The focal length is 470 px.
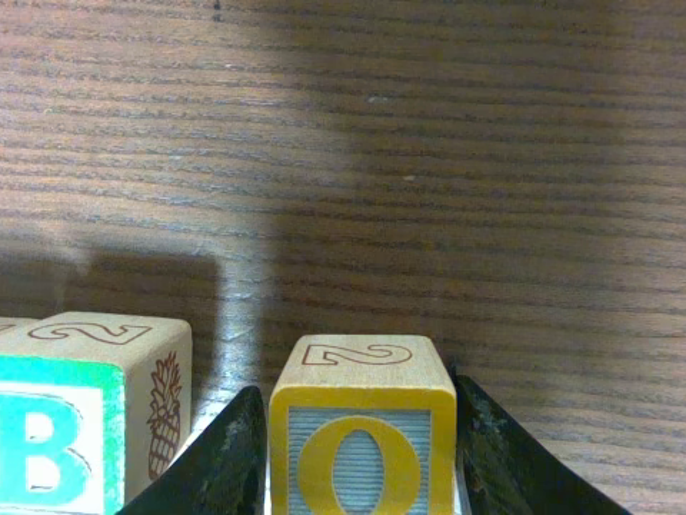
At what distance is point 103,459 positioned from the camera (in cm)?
7.5

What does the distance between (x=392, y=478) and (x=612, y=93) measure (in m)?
0.087

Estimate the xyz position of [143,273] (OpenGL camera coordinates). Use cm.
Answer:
(-4.4, -0.4, -10.3)

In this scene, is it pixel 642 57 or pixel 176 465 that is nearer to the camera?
pixel 176 465

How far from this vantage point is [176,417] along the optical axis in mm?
96

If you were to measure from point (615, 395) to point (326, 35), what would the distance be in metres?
0.100

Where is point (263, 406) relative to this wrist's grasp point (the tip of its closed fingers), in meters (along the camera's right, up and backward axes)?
(-0.018, 0.001, -0.009)

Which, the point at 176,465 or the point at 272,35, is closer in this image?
the point at 176,465

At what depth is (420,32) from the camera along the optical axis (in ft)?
0.311

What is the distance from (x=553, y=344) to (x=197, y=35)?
101mm

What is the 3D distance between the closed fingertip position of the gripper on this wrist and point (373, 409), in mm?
24

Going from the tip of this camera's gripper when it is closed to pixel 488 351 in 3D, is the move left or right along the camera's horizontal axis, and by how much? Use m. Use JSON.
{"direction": "right", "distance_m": 0.031}

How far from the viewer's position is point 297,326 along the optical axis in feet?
0.336

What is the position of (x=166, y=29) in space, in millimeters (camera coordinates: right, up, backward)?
(-37, 48, -97)

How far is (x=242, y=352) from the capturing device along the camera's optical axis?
0.339 feet

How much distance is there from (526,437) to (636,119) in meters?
0.069

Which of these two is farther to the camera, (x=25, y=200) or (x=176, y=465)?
(x=25, y=200)

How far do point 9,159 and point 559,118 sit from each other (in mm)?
118

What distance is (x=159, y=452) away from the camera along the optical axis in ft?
0.292

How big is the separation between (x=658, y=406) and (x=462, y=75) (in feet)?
0.276

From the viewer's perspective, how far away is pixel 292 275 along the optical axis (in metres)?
0.101

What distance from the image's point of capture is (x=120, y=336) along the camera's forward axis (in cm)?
8.8

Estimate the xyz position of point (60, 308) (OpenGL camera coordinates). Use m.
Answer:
(-0.063, -0.011, -0.104)

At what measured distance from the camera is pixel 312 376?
78 millimetres
